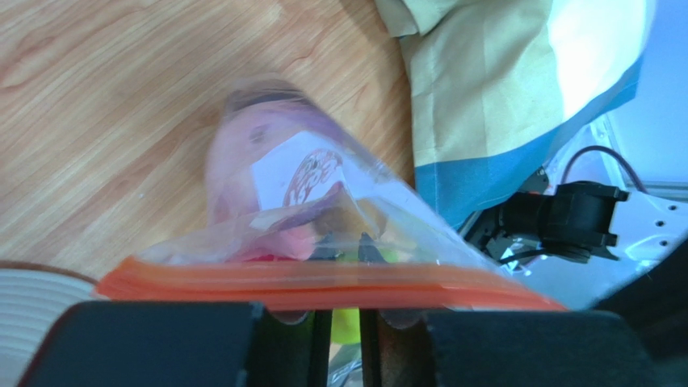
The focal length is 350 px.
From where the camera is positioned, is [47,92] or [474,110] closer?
[47,92]

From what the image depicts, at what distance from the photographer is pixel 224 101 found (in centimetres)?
29.4

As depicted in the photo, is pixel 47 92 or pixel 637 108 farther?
pixel 637 108

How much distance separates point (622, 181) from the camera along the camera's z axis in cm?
67.1

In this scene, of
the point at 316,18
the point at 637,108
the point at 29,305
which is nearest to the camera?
the point at 29,305

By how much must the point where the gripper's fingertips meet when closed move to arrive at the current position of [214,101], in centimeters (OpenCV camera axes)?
(-11.2, -9.9, 14.1)

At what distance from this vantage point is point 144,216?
0.892ft

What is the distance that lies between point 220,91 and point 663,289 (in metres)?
0.300

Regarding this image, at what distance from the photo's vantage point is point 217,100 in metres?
0.292

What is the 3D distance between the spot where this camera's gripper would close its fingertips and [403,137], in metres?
0.266

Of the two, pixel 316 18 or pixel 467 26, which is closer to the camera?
pixel 467 26

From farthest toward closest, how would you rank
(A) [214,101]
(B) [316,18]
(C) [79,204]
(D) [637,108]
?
(D) [637,108] > (B) [316,18] > (A) [214,101] > (C) [79,204]

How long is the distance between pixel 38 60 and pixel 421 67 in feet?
0.972

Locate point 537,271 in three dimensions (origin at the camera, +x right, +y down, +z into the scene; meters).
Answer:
(0.295, 0.117, 0.545)

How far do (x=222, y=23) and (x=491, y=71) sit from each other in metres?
0.230

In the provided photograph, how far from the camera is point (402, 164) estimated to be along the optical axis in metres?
0.396

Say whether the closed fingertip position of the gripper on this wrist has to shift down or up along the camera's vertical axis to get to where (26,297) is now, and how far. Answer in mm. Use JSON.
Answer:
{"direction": "down", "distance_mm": 47}

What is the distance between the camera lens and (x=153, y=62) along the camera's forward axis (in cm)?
26.6

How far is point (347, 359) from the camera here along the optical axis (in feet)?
1.228

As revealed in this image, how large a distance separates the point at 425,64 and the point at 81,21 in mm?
274

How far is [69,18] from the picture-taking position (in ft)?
0.782

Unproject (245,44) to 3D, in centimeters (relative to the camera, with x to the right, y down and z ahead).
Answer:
(-9.0, -13.1, 29.9)

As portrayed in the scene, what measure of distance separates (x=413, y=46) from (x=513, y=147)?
0.141 metres

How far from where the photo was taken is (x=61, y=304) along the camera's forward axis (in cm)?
23.4

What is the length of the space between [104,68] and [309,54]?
0.166 m

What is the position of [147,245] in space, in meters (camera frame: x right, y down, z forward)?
(-0.161, 0.039, 0.275)

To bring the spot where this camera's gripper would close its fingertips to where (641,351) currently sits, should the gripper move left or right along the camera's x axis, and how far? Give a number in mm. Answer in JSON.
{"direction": "right", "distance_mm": 28}
